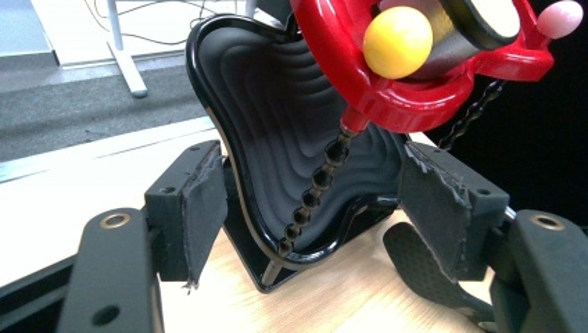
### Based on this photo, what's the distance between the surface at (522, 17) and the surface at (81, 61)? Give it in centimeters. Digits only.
174.6

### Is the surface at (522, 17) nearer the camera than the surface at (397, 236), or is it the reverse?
surface at (522, 17)

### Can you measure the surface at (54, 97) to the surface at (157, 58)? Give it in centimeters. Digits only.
53.4

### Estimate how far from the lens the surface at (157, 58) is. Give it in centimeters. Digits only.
162.6

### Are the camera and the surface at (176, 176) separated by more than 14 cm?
no

